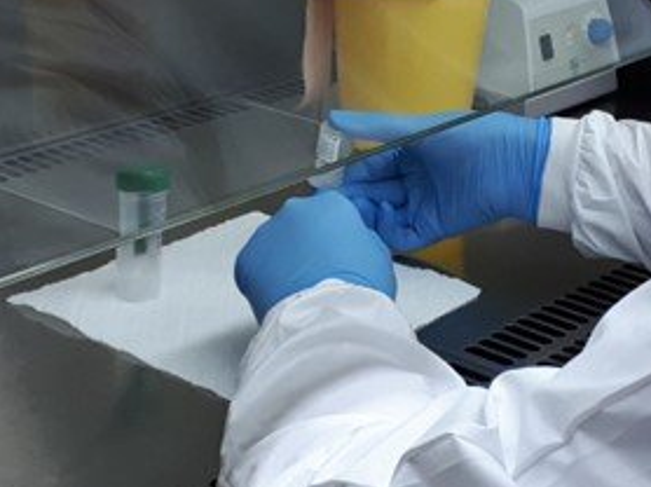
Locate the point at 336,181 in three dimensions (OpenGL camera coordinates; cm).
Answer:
(1, 5, -134)

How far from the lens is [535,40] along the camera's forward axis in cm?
136

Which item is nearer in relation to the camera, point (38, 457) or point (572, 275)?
point (38, 457)

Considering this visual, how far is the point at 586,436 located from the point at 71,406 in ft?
1.79

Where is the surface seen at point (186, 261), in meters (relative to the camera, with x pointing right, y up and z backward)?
(-0.13, -0.02, -1.46)

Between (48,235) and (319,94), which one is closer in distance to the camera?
(48,235)

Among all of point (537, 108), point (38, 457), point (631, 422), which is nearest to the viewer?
point (631, 422)

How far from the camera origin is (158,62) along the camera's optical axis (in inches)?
55.9

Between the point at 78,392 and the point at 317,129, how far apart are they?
0.28 meters

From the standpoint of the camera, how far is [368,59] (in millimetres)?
1262

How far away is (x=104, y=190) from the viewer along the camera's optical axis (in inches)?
43.8

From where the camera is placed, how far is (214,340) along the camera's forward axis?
1345 millimetres

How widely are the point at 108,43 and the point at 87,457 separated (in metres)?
0.42

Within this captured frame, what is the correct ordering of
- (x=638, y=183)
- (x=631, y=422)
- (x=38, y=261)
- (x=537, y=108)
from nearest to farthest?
(x=631, y=422)
(x=38, y=261)
(x=638, y=183)
(x=537, y=108)

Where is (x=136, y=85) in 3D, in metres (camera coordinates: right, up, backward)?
(-0.16, 0.14, -1.39)

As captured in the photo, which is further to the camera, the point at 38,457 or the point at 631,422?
the point at 38,457

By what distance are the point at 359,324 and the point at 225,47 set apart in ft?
1.59

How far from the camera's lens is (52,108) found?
1.36 m

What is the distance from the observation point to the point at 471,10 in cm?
133

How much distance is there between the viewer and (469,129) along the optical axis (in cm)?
146

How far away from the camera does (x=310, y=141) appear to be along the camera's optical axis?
123cm

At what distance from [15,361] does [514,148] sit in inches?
19.5

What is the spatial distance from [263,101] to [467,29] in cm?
18
